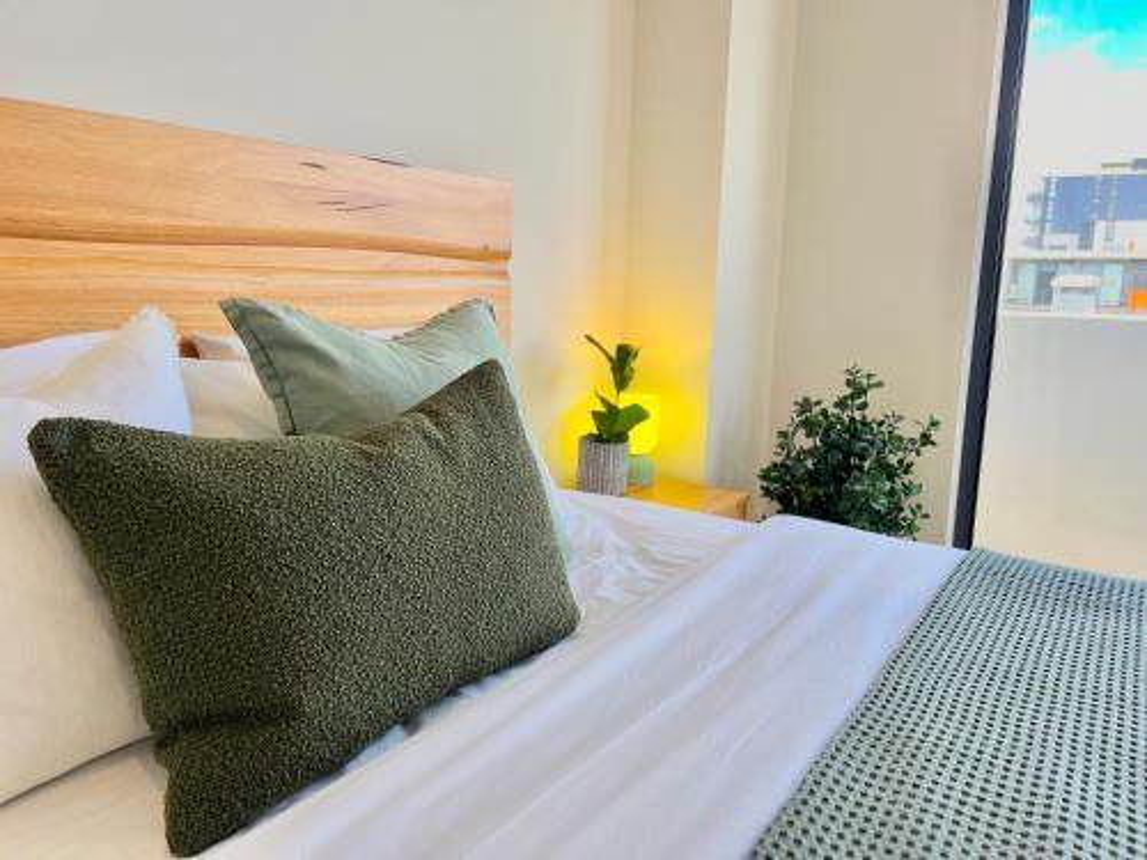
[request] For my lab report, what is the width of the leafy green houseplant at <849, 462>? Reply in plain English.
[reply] Approximately 41 centimetres.
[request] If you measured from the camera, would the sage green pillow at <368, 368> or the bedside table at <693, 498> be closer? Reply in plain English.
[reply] The sage green pillow is closest.
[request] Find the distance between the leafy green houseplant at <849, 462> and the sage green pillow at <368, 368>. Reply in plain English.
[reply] Roughly 184 centimetres in a straight line.
